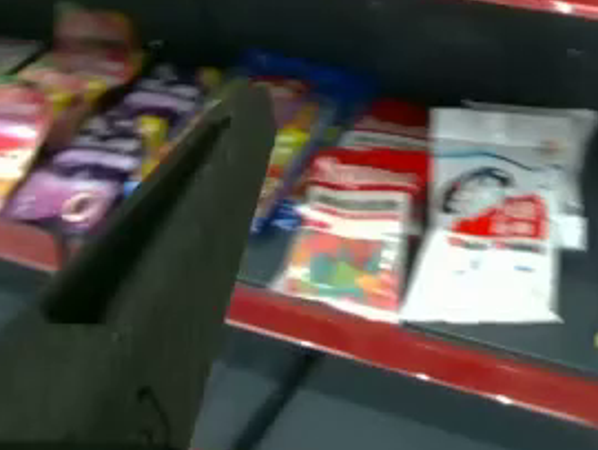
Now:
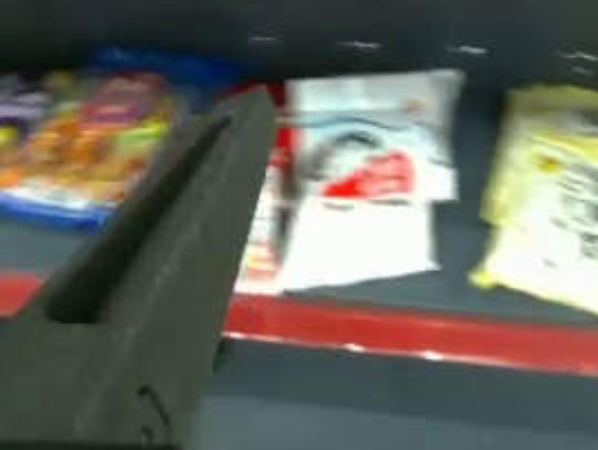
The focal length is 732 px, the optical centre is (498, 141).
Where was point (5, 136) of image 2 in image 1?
[158, 126]
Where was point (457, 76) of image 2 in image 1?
[594, 117]
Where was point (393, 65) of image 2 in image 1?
[534, 100]
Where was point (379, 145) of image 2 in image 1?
[512, 184]
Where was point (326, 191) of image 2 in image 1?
[456, 226]
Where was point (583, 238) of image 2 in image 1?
out of view
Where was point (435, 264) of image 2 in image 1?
[556, 316]
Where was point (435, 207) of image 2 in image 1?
[561, 255]
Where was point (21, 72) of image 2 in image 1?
[175, 63]
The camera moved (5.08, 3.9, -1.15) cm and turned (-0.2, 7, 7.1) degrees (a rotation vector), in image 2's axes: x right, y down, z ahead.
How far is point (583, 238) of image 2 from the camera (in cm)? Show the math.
Match in image 1: out of view, so can't triangulate
Depth ≈ 67.9 cm
